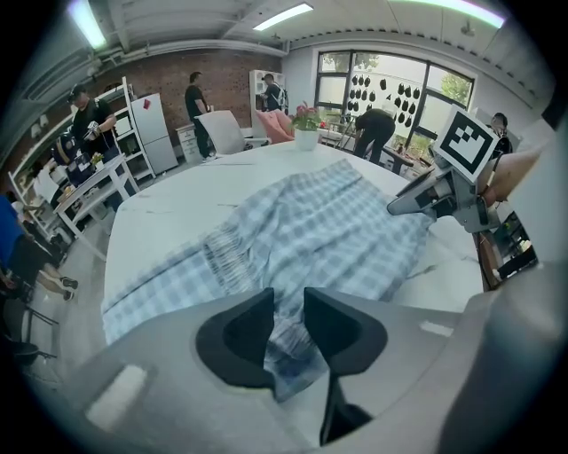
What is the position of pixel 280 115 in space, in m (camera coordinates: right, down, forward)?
(-0.085, -1.402, 1.484)

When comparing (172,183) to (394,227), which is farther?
(172,183)

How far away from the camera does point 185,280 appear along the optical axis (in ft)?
0.387

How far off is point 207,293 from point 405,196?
0.289 meters

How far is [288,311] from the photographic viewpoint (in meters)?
0.109

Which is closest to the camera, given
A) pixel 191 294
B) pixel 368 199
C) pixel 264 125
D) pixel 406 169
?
pixel 191 294

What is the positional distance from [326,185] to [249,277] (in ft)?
0.647

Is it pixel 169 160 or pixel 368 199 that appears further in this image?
pixel 169 160

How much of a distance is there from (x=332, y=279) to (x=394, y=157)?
3.117 ft

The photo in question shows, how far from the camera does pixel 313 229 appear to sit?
0.169 meters

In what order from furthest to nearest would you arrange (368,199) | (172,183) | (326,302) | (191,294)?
(172,183)
(368,199)
(191,294)
(326,302)

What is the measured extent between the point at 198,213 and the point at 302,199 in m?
0.168

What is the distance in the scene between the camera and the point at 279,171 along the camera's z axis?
0.977 ft

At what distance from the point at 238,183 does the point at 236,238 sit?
150 mm

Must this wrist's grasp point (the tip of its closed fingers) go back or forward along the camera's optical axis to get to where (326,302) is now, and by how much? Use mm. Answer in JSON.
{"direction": "back", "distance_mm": 36}

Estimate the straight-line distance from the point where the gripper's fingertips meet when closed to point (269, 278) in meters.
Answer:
0.029

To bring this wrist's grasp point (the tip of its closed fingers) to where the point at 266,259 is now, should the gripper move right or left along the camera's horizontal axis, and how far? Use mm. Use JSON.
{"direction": "left", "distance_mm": 30}

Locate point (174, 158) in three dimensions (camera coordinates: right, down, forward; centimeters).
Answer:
(-228.7, -130.1, 208.2)

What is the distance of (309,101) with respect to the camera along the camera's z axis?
2.919 m

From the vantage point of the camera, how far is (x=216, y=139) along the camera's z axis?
33.81 inches

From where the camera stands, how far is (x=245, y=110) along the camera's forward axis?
9.656 ft

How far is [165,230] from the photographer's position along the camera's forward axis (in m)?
0.164

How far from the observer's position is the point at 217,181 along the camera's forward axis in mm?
262

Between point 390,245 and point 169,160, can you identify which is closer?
point 390,245

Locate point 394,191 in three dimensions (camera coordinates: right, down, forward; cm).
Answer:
(25.6, -7.3, 26.6)

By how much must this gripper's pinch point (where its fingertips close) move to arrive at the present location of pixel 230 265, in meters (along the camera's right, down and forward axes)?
(-0.069, -0.007, 0.023)

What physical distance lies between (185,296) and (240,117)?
428.5 centimetres
